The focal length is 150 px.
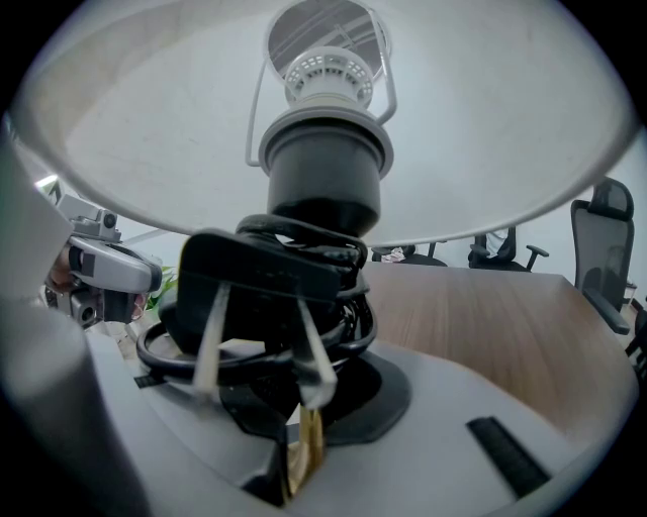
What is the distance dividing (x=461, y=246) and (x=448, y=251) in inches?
5.60

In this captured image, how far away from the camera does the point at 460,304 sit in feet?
0.867

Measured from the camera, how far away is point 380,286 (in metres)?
0.414

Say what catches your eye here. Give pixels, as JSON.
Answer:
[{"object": "coiled cord", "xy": [351, 318]}, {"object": "lamp", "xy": [324, 152]}]

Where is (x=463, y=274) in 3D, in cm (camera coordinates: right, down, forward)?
(42.6, 5.3, 36.8)

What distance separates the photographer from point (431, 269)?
0.451 meters

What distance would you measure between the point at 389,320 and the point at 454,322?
13.0 cm

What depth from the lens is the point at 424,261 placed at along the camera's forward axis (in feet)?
4.104

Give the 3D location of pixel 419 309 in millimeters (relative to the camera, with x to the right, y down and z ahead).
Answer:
(207, 115, 290)

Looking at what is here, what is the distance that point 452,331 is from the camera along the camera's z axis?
21.0 centimetres

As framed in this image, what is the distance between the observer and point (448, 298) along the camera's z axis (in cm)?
29.5

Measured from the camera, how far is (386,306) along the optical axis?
32.6 centimetres

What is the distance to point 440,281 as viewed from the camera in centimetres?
36.8

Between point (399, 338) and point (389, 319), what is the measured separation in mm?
53
